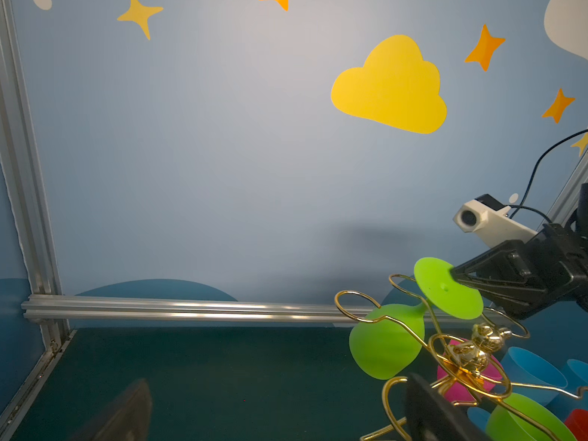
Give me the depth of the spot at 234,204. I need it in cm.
49.3

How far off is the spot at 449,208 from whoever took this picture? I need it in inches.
25.3

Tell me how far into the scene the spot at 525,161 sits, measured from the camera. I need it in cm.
65.1

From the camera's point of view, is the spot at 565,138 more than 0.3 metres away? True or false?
true

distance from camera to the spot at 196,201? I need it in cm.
47.2

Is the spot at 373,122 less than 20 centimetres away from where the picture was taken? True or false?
false

